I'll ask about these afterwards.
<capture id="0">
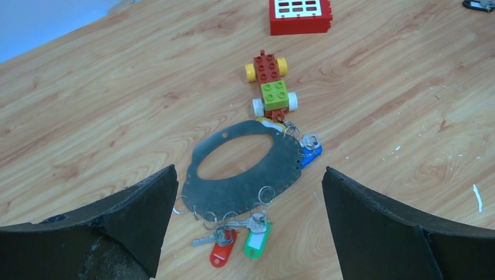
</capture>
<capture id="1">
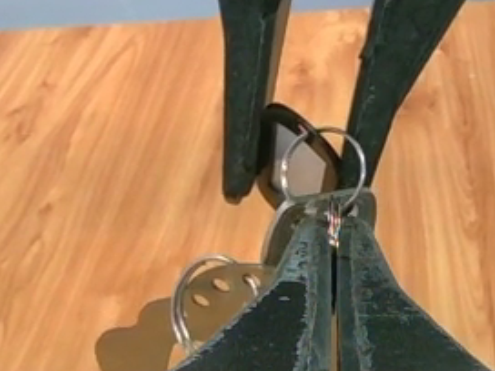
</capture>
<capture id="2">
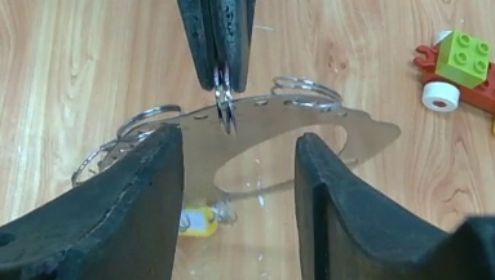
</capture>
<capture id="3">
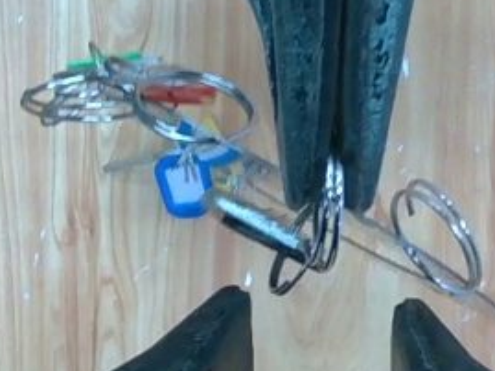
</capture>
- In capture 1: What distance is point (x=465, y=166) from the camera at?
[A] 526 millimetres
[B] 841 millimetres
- A
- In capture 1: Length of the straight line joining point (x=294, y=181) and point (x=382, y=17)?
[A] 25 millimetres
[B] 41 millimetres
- B
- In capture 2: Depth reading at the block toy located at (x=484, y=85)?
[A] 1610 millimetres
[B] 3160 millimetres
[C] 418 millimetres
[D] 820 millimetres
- C
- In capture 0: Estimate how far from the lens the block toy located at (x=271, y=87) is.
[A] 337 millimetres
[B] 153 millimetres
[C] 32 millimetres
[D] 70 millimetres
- A
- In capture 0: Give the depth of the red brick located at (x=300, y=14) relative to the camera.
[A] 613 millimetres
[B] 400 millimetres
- B
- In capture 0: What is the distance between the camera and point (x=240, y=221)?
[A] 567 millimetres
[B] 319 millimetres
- B
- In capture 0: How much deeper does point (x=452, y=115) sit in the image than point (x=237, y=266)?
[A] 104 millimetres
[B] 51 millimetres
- B
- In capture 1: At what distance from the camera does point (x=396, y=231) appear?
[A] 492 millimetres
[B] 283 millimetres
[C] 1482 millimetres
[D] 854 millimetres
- A
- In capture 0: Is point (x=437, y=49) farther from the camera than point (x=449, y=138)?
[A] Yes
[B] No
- A
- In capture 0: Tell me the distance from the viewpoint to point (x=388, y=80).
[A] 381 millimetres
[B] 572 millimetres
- A
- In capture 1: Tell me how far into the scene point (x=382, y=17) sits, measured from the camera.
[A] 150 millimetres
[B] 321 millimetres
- A
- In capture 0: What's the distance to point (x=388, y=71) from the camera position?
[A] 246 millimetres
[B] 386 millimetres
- B
